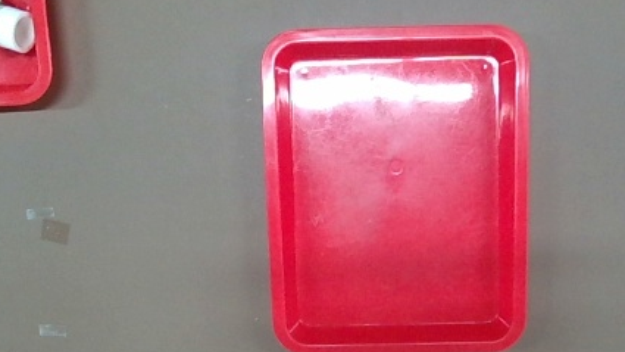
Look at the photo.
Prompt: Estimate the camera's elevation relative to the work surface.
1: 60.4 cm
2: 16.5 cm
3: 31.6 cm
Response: 1

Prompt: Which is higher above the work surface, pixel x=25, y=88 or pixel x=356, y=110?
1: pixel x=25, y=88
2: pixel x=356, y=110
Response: 1

